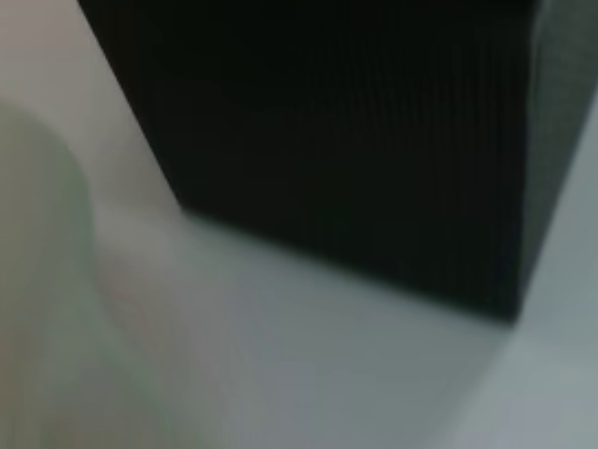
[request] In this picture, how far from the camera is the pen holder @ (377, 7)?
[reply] From where the picture was taken, the pen holder @ (377, 7) is about 16.8 centimetres away.
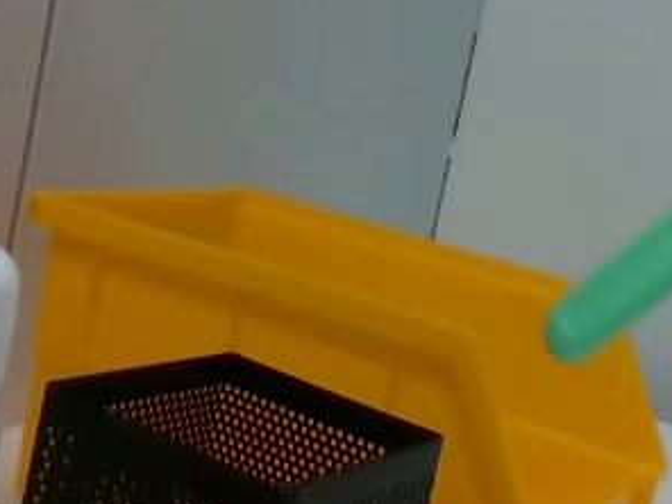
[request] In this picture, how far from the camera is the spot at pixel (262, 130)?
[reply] From where the picture was taken, the spot at pixel (262, 130) is about 74.3 centimetres away.
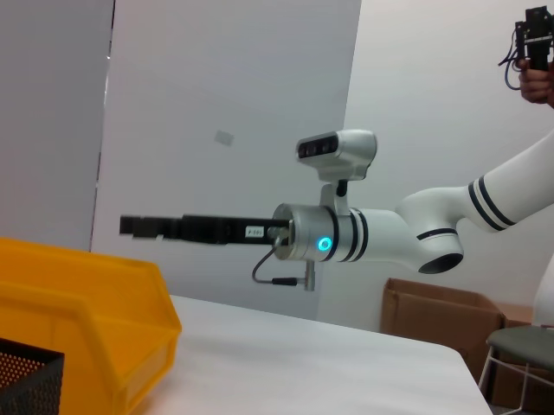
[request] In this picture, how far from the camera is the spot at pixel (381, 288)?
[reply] From where the picture was taken, the spot at pixel (381, 288) is about 291.6 centimetres away.
